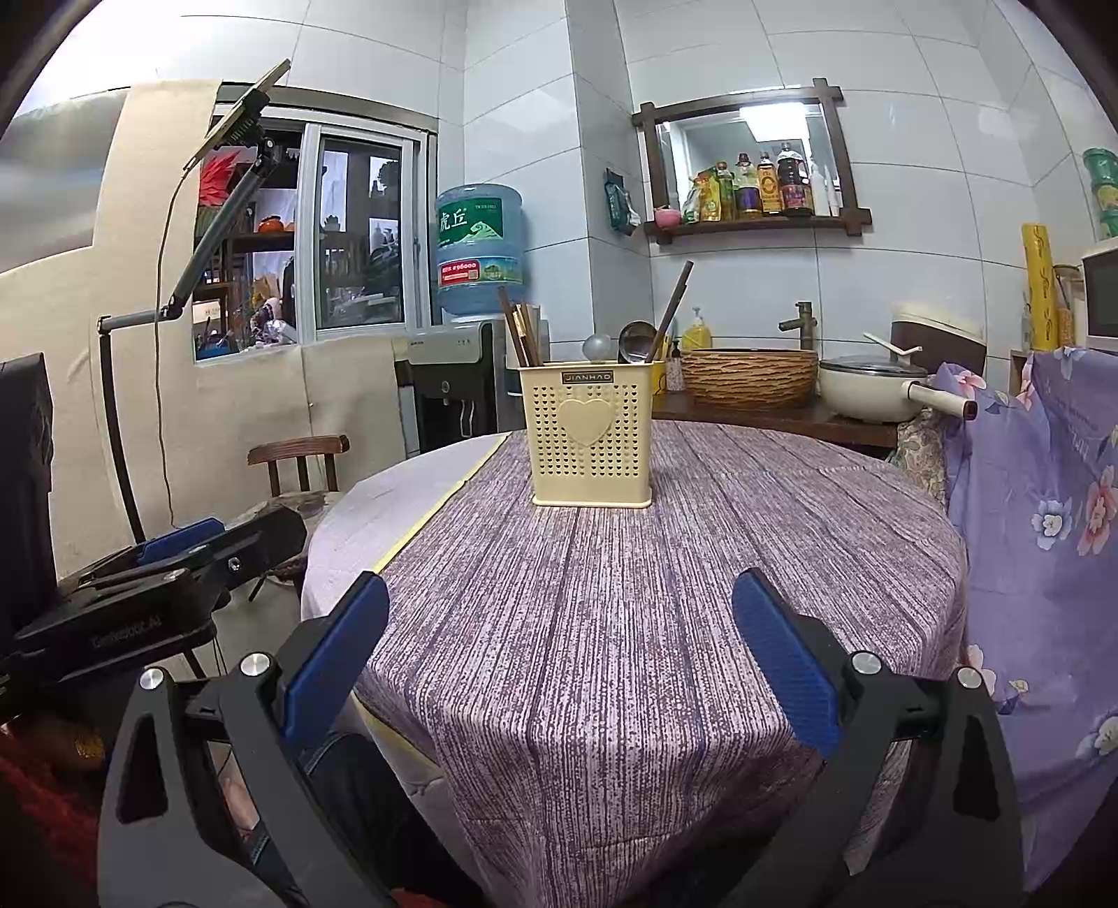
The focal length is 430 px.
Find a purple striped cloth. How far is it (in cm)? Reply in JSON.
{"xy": [564, 657], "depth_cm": 23.6}
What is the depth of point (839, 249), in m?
1.005
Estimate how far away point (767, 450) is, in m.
0.632
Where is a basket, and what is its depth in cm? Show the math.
Location: (587, 418)
Edge pixels: (528, 434), (650, 435)
Apparent size = sqrt((650 - 528)**2 + (435 - 434)**2) = 122 px
True size ~ 12.9 cm
Distance = focal length * true size / apparent size = 430 * 12.9 / 122 = 45.5 cm
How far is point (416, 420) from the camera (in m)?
1.268
